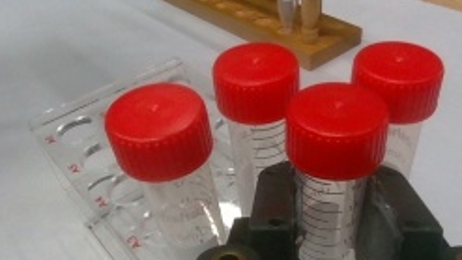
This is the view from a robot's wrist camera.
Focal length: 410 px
The real-world width of the red cap at (x=158, y=116) is close to 0.019 m.
The distance between the camera and the red cap at (x=158, y=116) comes out to 0.081 m.
